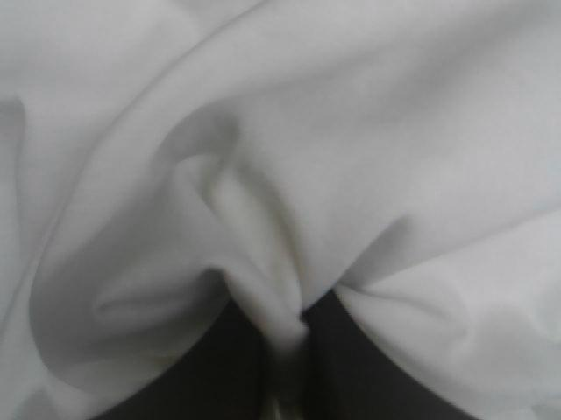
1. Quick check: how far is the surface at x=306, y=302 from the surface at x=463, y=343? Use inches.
2.0
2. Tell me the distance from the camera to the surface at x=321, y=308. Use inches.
3.8
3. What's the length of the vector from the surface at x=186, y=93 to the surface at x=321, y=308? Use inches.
2.6
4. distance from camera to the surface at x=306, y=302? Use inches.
3.9
